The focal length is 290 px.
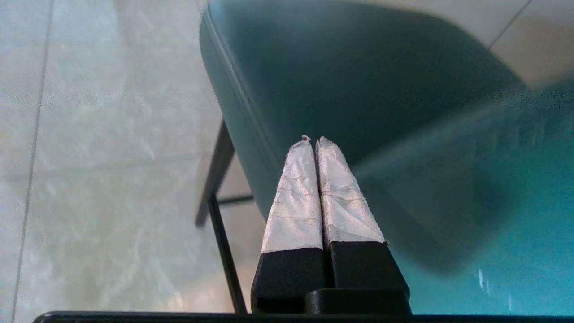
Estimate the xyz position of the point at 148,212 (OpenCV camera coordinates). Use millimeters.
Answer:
(-377, 129, 781)

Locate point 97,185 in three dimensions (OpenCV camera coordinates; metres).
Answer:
(-0.521, 0.058, 0.787)

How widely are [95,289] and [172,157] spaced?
1.337ft

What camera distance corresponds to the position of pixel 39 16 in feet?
3.763

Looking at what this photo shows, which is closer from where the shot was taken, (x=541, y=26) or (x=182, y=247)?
(x=541, y=26)

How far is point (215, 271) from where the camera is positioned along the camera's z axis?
734 mm

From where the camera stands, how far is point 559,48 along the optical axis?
496 mm

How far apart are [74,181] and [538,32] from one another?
3.597 feet

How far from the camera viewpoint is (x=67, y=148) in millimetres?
832

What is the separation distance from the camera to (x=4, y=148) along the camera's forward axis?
78.2 centimetres

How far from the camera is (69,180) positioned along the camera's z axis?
0.775m

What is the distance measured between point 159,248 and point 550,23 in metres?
0.933

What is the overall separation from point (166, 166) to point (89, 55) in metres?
0.597

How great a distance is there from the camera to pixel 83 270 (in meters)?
0.656

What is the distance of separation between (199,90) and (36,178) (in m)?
0.592

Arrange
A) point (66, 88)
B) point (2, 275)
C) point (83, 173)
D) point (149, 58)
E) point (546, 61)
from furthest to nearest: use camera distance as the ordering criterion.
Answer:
point (149, 58) > point (66, 88) > point (83, 173) > point (2, 275) > point (546, 61)

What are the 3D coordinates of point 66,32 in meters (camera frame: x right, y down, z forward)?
(-0.874, -0.520, 1.133)

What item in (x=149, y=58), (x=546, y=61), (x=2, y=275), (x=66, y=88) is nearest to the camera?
(x=546, y=61)

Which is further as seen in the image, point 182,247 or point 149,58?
point 149,58

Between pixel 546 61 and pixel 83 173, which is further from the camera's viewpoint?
pixel 83 173

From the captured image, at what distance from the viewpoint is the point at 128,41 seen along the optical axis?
1202 mm

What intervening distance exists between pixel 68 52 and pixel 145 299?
96.4cm

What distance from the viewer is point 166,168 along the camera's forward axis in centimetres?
88.1
